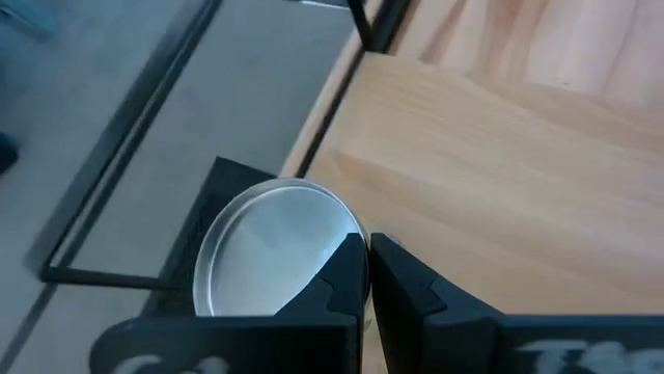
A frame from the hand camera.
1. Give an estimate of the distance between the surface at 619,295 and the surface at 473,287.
0.07 metres.
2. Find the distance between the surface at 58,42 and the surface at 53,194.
1.13 metres.
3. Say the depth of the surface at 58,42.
2.17 metres.
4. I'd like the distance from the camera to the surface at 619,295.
0.17 metres.
